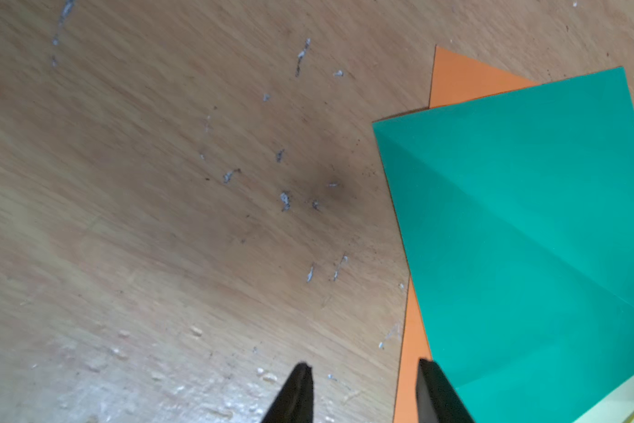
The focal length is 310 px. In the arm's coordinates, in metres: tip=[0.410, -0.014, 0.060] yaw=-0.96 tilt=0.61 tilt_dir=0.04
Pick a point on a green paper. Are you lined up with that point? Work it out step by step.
Green paper: at (518, 174)
Going straight down, the gripper lands at: (321, 321)
Offset right in the picture: about 0.116 m
Offset up in the picture: about 0.069 m
Picture right, in the arm's axes = (cos(yaw), sin(yaw)) = (cos(-0.96), sin(-0.96)) = (0.574, -0.819)
Picture up, in the arm's axes = (-sin(yaw), cos(yaw)) = (0.819, 0.574)
Move = offset right * picture right + offset up * picture up = 0.116 * (0.574, -0.819) + 0.069 * (0.819, 0.574) = (0.123, -0.055) m
Goal = tip + move = (0.410, -0.014) + (0.123, -0.055) = (0.533, -0.069) m
Length of the move = sqrt(0.123^2 + (-0.055)^2) = 0.135 m
Lined up (within 0.02 m)? 0.135 >= 0.02, so no
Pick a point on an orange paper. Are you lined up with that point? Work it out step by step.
Orange paper: at (466, 79)
Going straight down, the gripper lands at: (321, 321)
Offset right in the picture: about 0.081 m
Offset up in the picture: about 0.117 m
Picture right, in the arm's axes = (cos(yaw), sin(yaw)) = (cos(-0.96), sin(-0.96)) = (0.574, -0.819)
Picture up, in the arm's axes = (-sin(yaw), cos(yaw)) = (0.819, 0.574)
Move = offset right * picture right + offset up * picture up = 0.081 * (0.574, -0.819) + 0.117 * (0.819, 0.574) = (0.142, 0.001) m
Goal = tip + move = (0.410, -0.014) + (0.142, 0.001) = (0.552, -0.013) m
Length of the move = sqrt(0.142^2 + 0.001^2) = 0.142 m
Lined up (within 0.02 m)? 0.142 >= 0.02, so no
